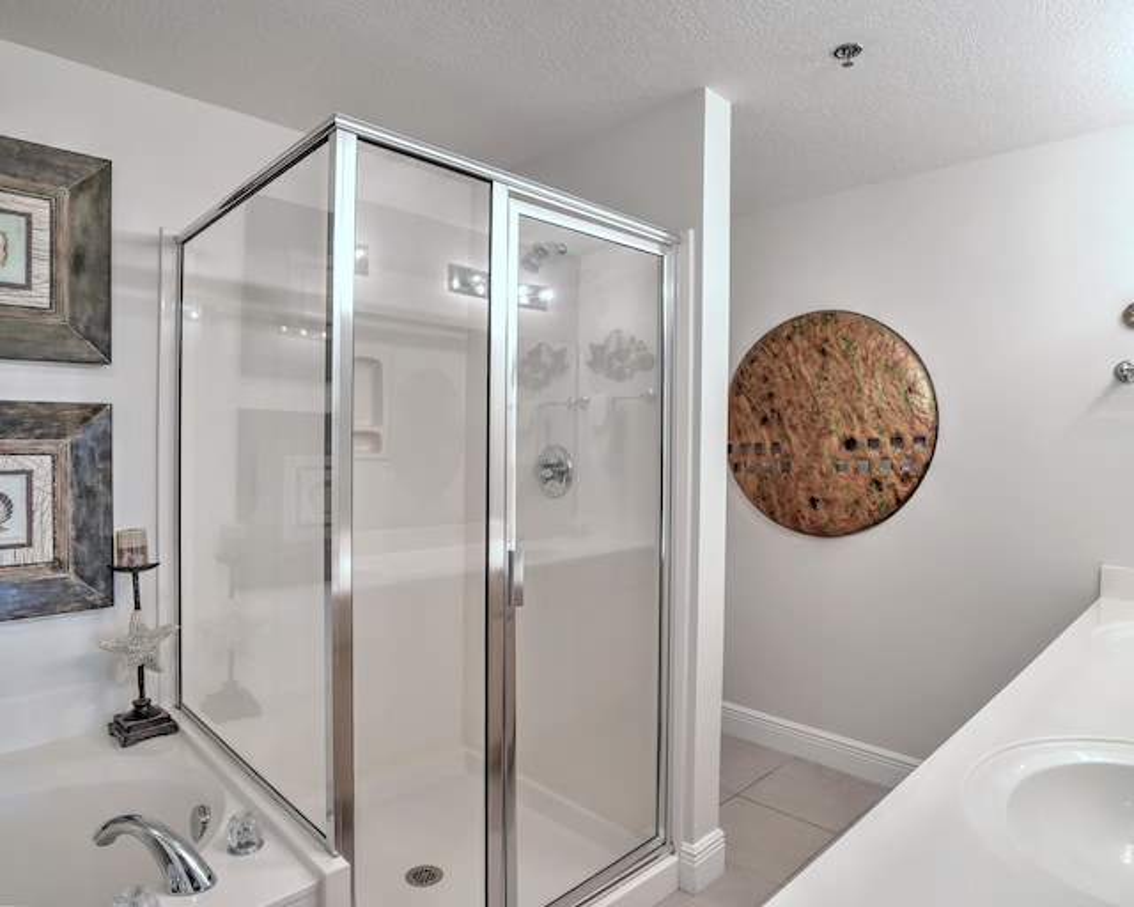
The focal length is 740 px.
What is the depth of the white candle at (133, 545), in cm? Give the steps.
Edges: (131, 528), (131, 568)
True span ≈ 11.4 cm
Span in the image = 568 - 528 = 40 px
Distance from the camera = focal length × true span / span in the image = 740 × 11.4 / 40 = 210.9 cm
